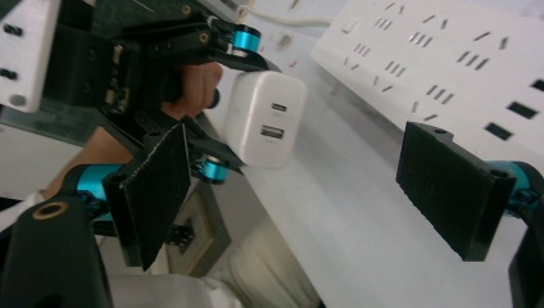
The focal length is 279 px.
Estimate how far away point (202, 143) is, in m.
0.167
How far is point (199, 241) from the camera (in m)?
1.657
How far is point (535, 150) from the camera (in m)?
0.129
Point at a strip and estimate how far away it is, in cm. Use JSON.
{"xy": [449, 58], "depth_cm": 17.3}
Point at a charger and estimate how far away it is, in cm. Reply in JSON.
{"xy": [266, 118], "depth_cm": 13.4}
